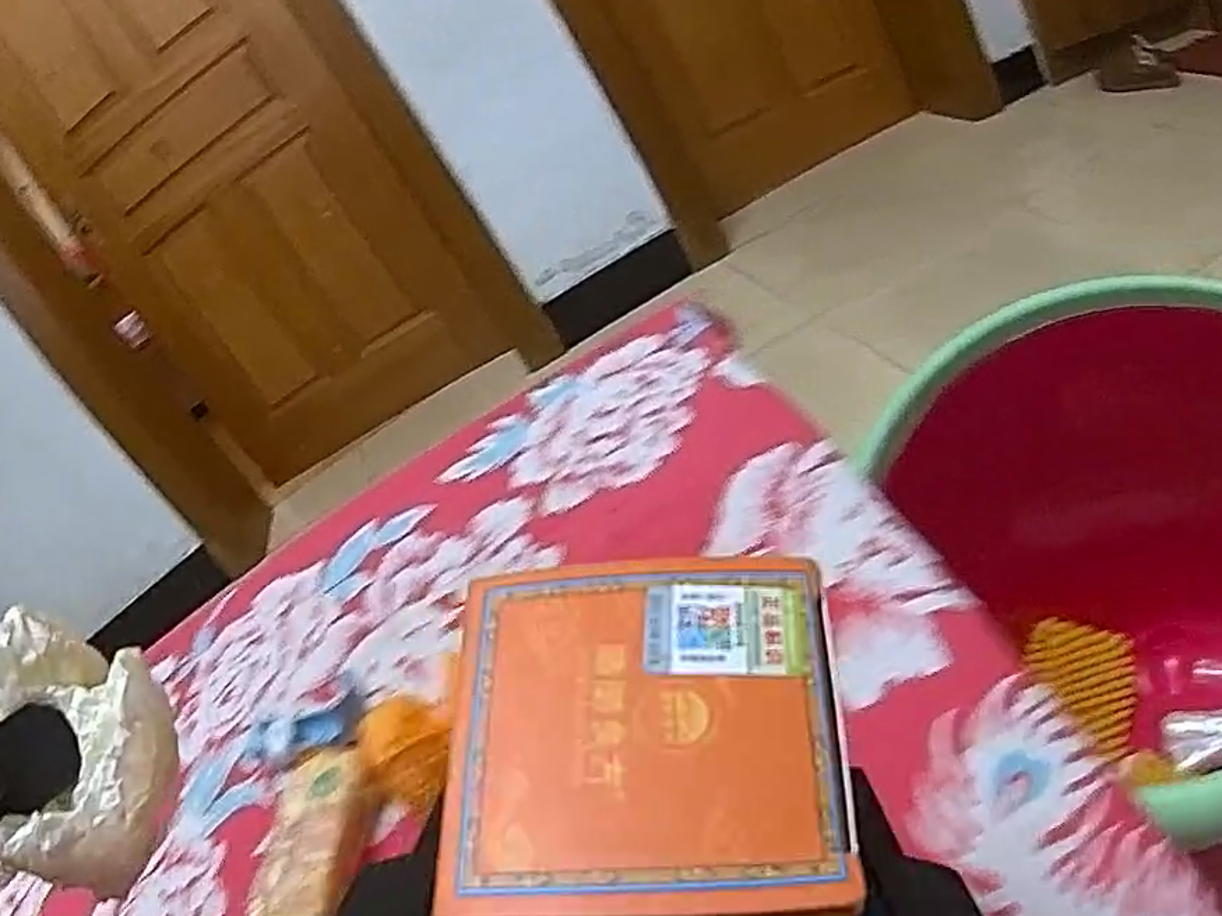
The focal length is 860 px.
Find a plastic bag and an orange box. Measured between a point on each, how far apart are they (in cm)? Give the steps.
Plastic bag: at (94, 839), depth ≈ 12.3 cm
Orange box: at (645, 821), depth ≈ 8.3 cm
Offset in the image plane ≈ 10.0 cm
Depth offset = 12.3 − 8.3 = 4.0 cm
Straight-line distance = √(offset in the image plane² + depth offset²) = √(10.0² + 4.0²) = 10.8 cm
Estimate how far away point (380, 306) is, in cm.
196.2
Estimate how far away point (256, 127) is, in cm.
163.2
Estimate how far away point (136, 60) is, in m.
1.46
